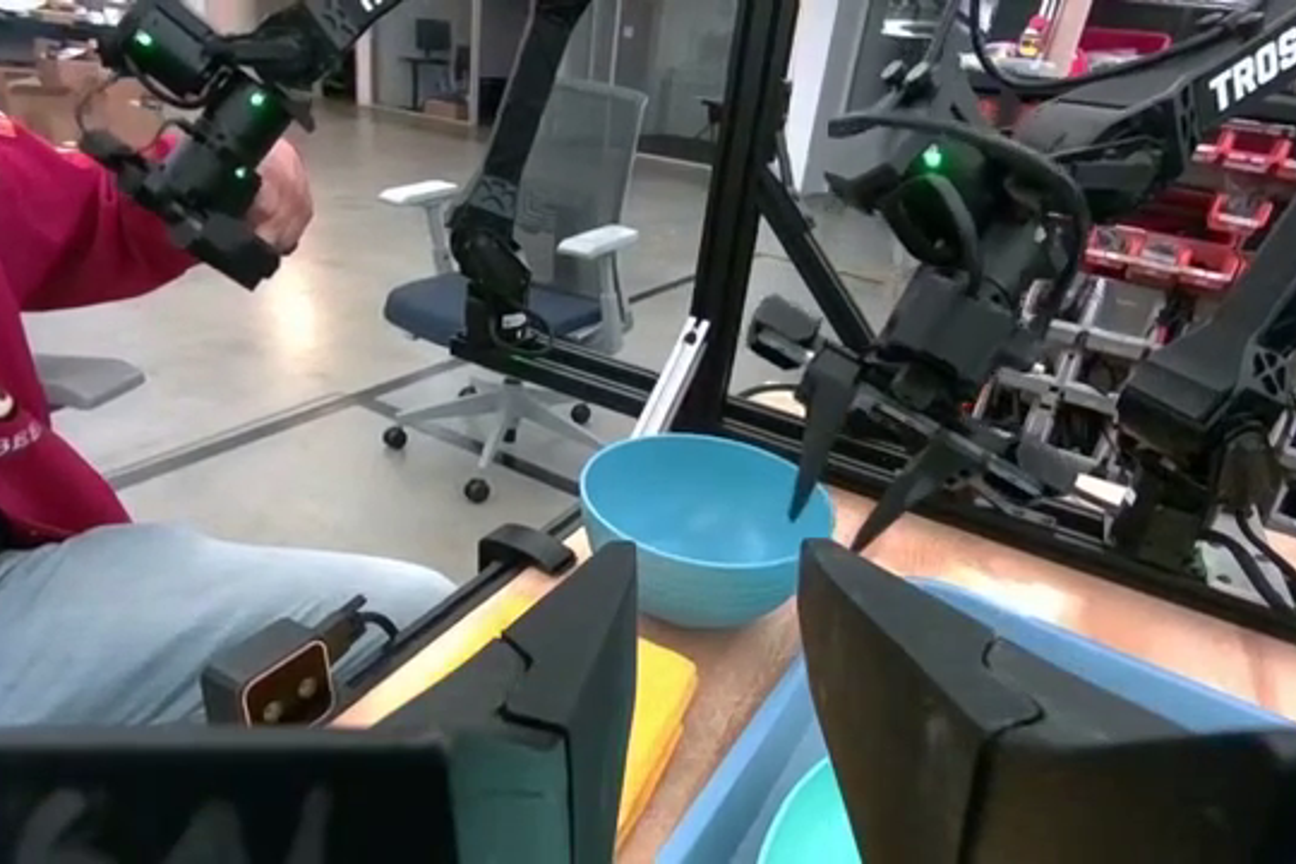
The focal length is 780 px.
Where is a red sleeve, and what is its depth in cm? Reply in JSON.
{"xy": [90, 250], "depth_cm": 68.9}
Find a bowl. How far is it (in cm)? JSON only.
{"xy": [687, 493], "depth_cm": 51.5}
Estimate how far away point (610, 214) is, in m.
2.156
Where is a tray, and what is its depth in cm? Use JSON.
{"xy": [776, 752], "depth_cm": 37.0}
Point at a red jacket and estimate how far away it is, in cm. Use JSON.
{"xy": [8, 236], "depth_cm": 63.0}
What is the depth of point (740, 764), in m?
0.347
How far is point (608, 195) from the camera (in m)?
2.154
